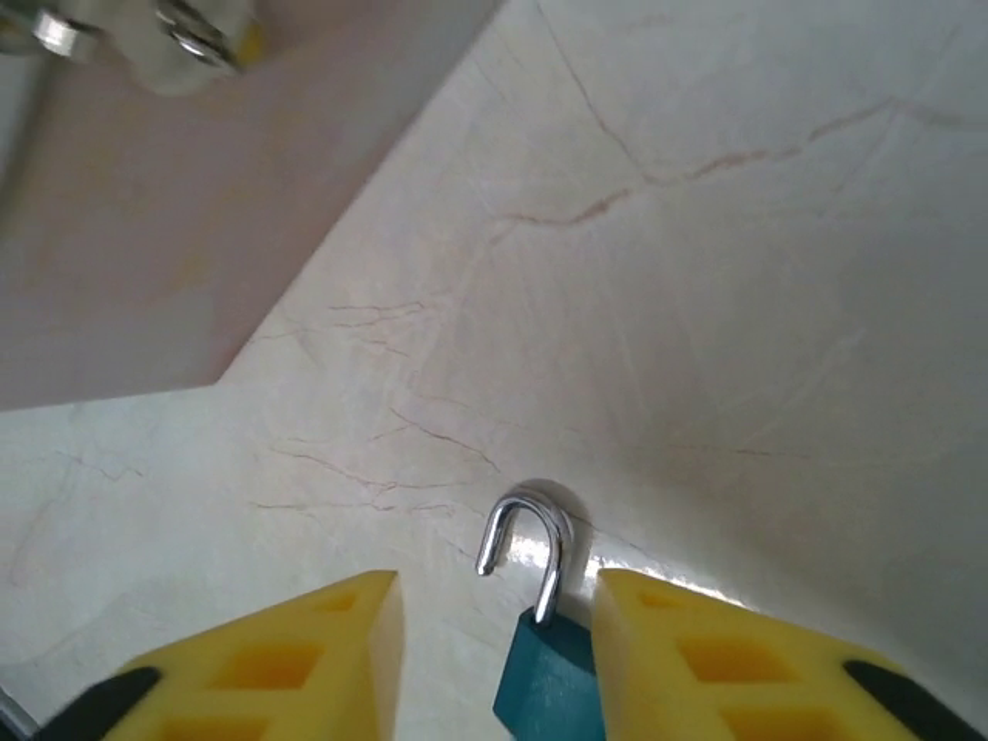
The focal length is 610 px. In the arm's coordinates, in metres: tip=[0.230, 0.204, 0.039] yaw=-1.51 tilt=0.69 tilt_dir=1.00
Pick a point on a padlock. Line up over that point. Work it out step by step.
Padlock: pixel (547, 698)
Where the gripper would land: (587, 539)
Offset right in the image ≈ -0.004 m
Offset up in the image ≈ -0.030 m
Image right, in the arm's axes = (cos(yaw), sin(yaw)) = (cos(-1.51), sin(-1.51)) = (0.061, -0.998)
Image up, in the arm's axes = (-sin(yaw), cos(yaw)) = (0.998, 0.061)
Move = offset right * image right + offset up * image up = -0.004 * (0.061, -0.998) + (-0.030) * (0.998, 0.061) = (-0.030, 0.002) m
Target = tip + move = (0.230, 0.204) + (-0.030, 0.002) = (0.200, 0.206) m
Length of the move = sqrt((-0.030)^2 + 0.002^2) = 0.030 m
Lined up before the move (within 0.02 m)? 0.030 >= 0.02, so no
